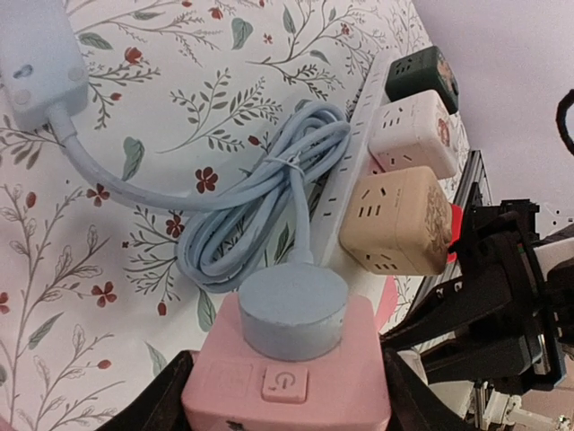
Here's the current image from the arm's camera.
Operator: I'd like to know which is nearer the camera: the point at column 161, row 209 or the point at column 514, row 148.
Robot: the point at column 161, row 209
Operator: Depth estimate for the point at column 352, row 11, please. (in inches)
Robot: 12.3 inches from the camera.
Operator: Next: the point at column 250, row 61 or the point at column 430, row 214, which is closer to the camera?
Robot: Looks like the point at column 430, row 214.
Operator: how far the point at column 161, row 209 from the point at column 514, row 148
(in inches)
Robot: I get 29.0 inches.
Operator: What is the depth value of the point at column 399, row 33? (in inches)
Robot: The point at column 399, row 33 sits about 15.4 inches away.
